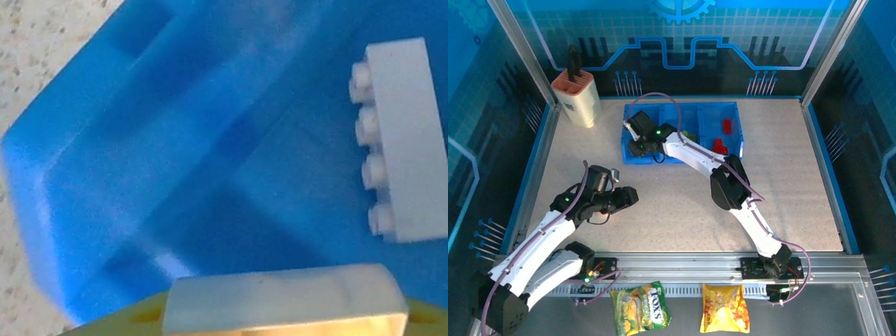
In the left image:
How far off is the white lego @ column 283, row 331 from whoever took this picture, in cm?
about 6.6 centimetres
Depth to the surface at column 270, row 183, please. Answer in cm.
about 18.9 centimetres
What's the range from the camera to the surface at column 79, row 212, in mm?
about 107 millimetres
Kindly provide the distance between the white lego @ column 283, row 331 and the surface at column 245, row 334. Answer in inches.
about 0.2 inches
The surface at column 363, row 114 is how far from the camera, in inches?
about 6.3 inches
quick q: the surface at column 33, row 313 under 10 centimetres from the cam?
no
